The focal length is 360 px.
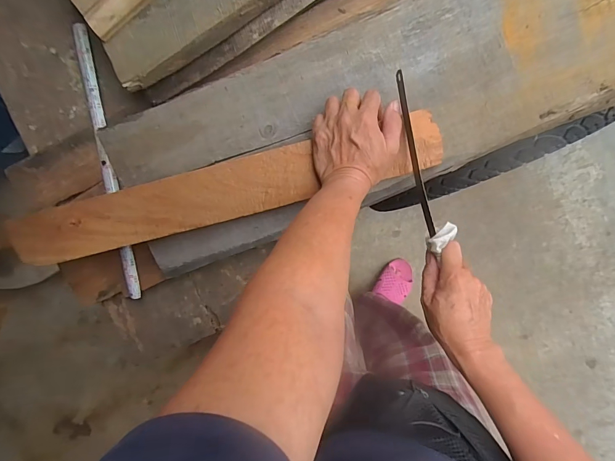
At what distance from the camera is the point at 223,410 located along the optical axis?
0.475 ft

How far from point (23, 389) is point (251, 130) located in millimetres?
1429

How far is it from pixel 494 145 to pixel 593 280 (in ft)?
3.055

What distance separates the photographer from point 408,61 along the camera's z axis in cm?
43.5

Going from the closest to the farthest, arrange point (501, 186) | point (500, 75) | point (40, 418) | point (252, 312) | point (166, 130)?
point (252, 312), point (500, 75), point (166, 130), point (501, 186), point (40, 418)

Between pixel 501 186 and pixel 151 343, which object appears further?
pixel 501 186

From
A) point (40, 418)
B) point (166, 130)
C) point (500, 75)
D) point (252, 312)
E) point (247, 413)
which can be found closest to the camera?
point (247, 413)

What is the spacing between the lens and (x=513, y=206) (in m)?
1.066

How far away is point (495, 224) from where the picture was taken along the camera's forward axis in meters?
1.085

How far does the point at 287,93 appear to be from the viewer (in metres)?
0.453

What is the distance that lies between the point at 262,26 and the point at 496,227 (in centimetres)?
93.6

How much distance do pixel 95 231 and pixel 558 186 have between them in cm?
119.0

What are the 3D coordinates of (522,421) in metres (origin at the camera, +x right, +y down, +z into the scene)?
(0.199, 0.177, 0.325)

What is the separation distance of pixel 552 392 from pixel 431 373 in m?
0.822

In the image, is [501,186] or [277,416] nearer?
[277,416]

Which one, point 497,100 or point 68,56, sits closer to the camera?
point 497,100

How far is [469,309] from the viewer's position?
1.268 ft

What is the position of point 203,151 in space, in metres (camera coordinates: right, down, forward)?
(-0.137, -0.106, 0.474)

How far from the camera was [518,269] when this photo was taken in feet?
3.585

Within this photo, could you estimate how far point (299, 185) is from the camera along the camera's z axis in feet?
1.457

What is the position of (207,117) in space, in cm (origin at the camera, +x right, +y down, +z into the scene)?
(-13.0, -14.7, 46.6)

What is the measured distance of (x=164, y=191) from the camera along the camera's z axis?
0.456 metres

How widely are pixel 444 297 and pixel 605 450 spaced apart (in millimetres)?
1282
